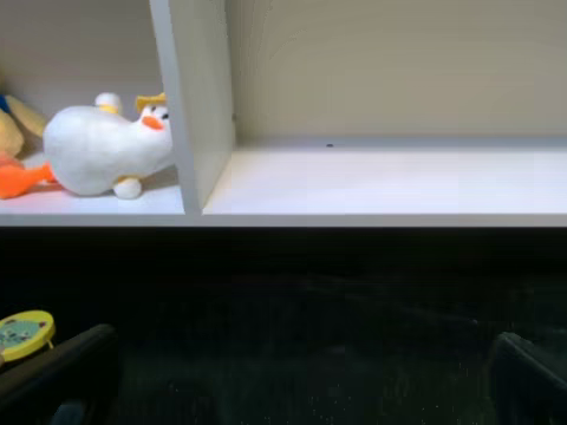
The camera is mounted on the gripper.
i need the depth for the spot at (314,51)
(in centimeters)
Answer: 42.9 cm
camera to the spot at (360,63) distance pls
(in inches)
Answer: 17.0 in
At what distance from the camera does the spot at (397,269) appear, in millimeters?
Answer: 377 mm
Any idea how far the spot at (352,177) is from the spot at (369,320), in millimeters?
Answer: 135 mm
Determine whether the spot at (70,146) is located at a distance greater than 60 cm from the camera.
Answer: No
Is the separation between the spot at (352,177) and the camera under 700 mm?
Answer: Yes
